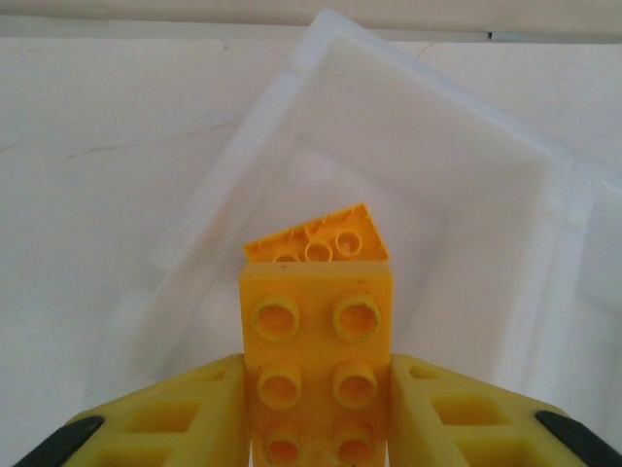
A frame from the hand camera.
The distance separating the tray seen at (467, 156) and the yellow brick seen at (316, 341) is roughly 12.7 centimeters.
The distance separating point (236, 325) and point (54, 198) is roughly 10.5 centimeters.
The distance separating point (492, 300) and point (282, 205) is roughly 11.0 centimeters.
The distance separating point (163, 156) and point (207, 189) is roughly 9.2 centimeters.
